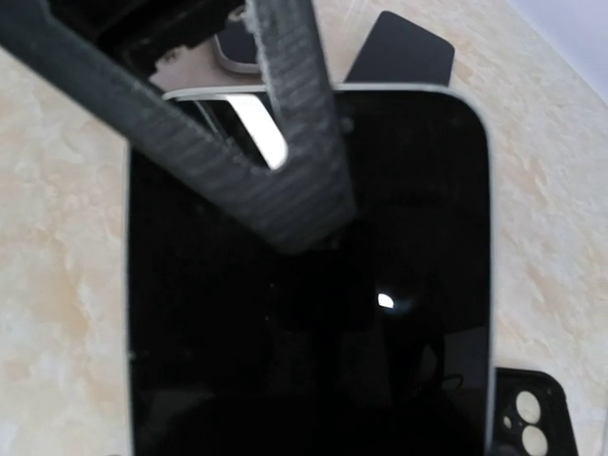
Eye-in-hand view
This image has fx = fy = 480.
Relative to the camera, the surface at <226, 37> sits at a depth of 295 millimeters.
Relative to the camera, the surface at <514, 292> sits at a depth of 260 millimeters.
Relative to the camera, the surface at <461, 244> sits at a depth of 97 millimeters.
